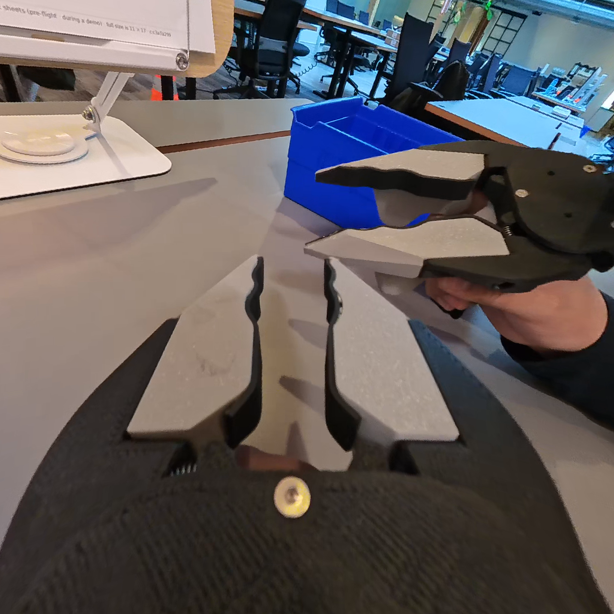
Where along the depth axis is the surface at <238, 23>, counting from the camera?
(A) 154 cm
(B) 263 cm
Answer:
B
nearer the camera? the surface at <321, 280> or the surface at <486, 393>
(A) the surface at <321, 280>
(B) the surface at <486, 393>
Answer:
B
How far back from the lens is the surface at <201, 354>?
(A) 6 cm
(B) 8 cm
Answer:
B
